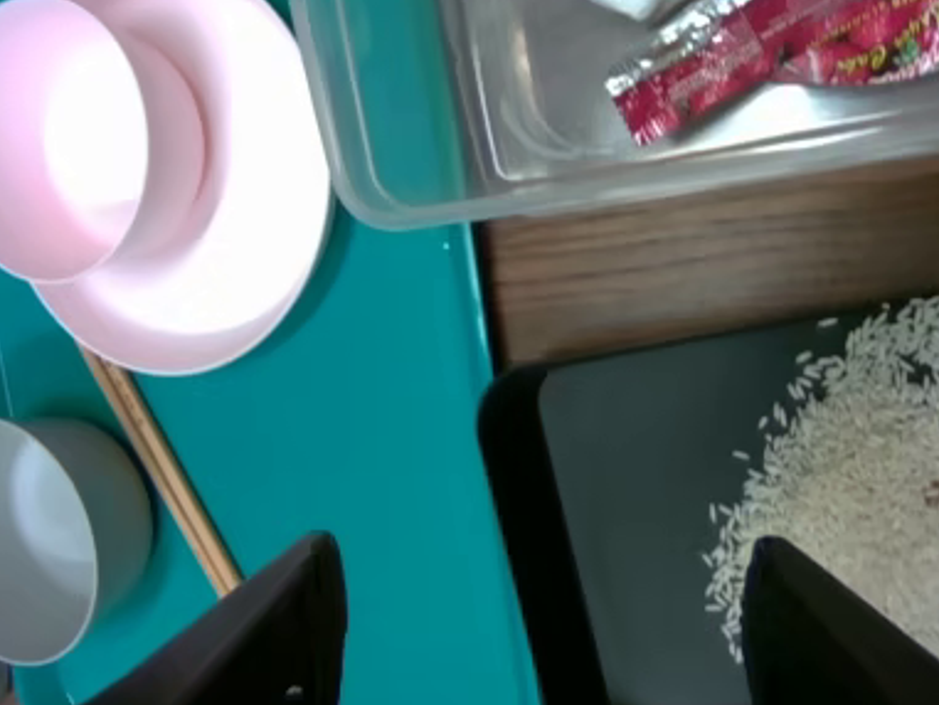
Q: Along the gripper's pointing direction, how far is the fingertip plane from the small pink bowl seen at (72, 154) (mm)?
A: 303 mm from the fingertips.
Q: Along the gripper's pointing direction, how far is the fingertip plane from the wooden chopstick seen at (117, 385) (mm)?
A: 266 mm from the fingertips.
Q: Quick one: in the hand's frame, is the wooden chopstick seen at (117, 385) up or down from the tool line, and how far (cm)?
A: The gripper should go 13.8 cm down.
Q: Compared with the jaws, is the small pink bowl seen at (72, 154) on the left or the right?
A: Left for the small pink bowl seen at (72, 154).
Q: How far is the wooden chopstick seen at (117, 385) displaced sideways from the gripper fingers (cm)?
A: 21.2 cm left, approximately.
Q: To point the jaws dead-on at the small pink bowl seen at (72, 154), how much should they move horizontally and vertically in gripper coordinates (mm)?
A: It's 228 mm left and 31 mm down.
